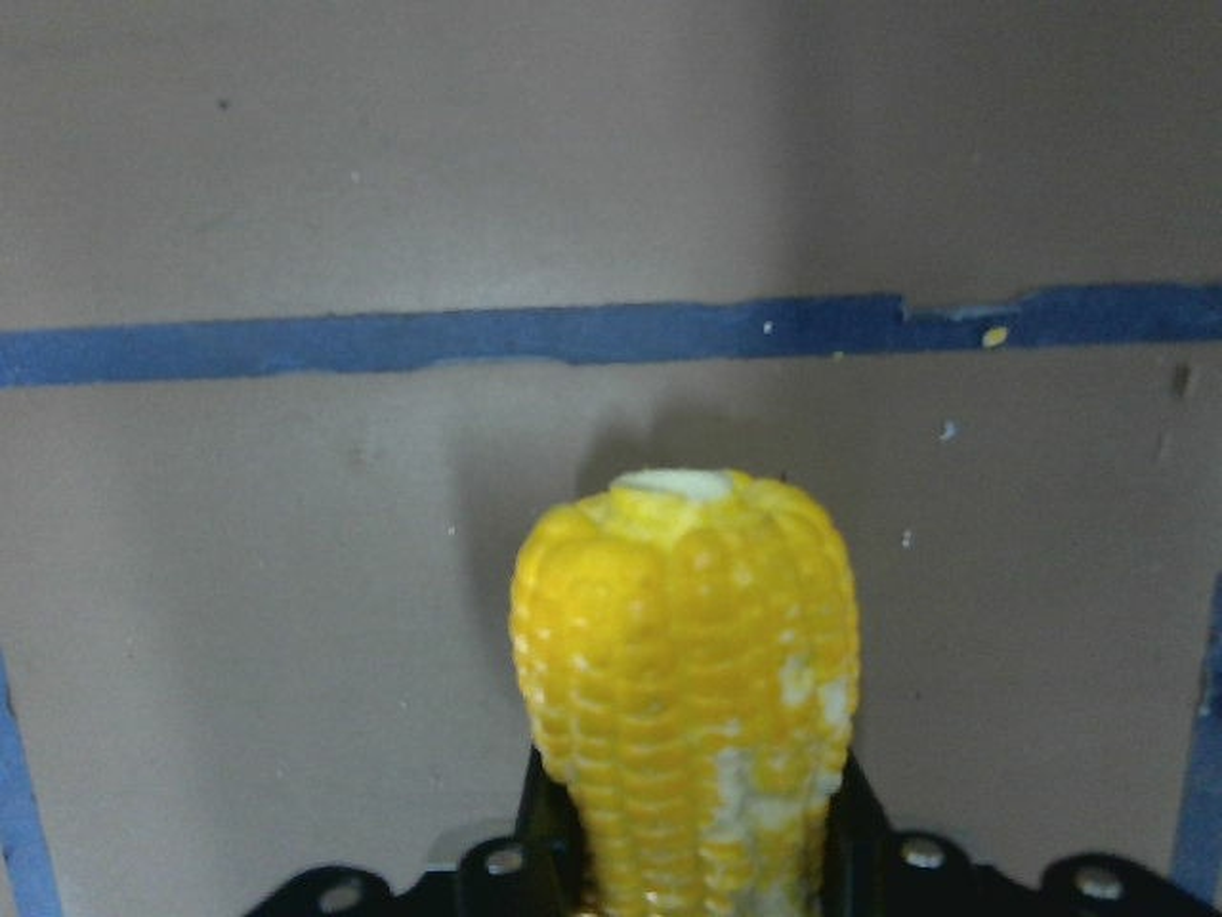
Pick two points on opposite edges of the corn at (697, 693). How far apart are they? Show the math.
Actual span ≈ 4.9 cm
Opposite edges: (524, 693), (856, 693)
Span in pixels = 856 − 524 = 332 px
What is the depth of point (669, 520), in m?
0.125
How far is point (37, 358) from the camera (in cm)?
16.2
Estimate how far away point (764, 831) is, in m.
0.126
